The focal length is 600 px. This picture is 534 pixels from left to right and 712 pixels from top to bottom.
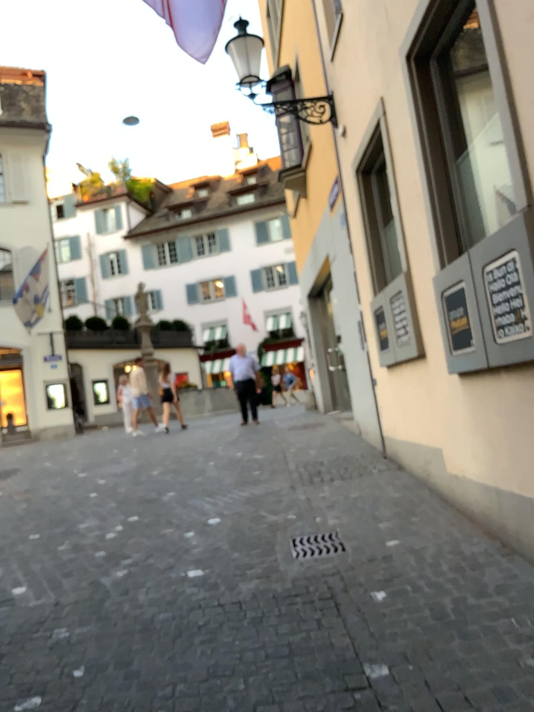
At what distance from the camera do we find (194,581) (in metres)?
3.79

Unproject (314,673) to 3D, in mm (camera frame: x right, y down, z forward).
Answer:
(214, 1430, 2650)

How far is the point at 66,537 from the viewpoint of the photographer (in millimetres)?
4855

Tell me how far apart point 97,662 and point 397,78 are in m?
4.23

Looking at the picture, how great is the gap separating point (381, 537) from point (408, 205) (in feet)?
8.17

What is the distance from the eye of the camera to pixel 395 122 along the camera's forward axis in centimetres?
470

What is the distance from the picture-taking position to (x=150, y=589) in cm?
369

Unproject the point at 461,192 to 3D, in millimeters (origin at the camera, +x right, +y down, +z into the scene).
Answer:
(1346, -1074, 4133)

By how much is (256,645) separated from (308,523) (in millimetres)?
1954

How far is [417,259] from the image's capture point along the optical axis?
468 cm

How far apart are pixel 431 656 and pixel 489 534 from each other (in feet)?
4.89

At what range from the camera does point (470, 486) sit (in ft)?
13.8

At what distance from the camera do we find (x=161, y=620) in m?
3.26

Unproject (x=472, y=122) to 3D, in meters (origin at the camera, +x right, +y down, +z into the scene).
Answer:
(1.42, -1.55, 4.12)

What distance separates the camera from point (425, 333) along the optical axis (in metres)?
4.74

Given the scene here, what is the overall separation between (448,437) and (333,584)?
62.7 inches

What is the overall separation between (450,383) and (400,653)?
2113mm

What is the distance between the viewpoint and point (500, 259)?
10.5 feet
